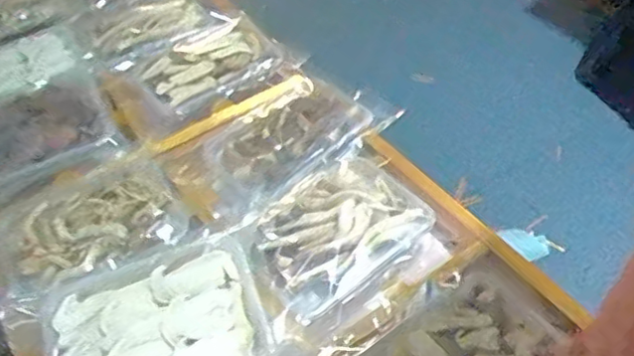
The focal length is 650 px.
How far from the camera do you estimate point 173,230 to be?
0.615 m

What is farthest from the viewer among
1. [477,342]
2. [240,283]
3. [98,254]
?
[98,254]

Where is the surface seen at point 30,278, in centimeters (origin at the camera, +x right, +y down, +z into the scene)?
(-25.4, 8.9, 59.1)

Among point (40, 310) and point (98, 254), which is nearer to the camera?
point (40, 310)

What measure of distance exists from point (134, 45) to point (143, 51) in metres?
0.018

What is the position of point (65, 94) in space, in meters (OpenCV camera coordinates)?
(-0.292, -0.096, 0.768)

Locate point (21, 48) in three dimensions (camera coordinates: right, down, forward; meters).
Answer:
(-0.385, -0.169, 0.865)

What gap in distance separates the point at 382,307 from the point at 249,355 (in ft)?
0.366

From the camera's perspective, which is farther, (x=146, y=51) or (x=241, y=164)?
(x=146, y=51)

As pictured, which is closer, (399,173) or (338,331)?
(338,331)

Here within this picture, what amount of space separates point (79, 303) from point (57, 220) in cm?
11.9

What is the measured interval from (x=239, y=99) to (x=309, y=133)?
0.363ft

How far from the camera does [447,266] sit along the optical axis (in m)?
0.549

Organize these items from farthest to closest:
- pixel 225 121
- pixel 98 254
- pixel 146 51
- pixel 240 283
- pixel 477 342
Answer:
pixel 146 51 → pixel 225 121 → pixel 98 254 → pixel 240 283 → pixel 477 342

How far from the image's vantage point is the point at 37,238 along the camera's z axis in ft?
2.057

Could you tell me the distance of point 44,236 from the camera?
2.042 ft

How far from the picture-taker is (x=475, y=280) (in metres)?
0.527

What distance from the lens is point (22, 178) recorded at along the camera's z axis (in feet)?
2.287

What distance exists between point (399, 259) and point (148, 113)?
34.8 cm

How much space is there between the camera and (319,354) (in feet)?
1.618

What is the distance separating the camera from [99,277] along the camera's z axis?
556 mm

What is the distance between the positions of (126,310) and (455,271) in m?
0.268

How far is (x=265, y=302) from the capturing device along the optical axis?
53.1 centimetres
